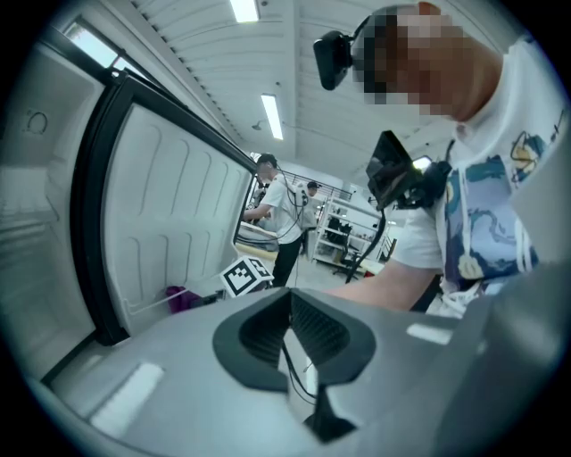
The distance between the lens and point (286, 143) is 3.10 metres.
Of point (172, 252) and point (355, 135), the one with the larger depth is point (355, 135).
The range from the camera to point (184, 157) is 0.19 metres.
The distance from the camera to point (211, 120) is 2.37 metres.
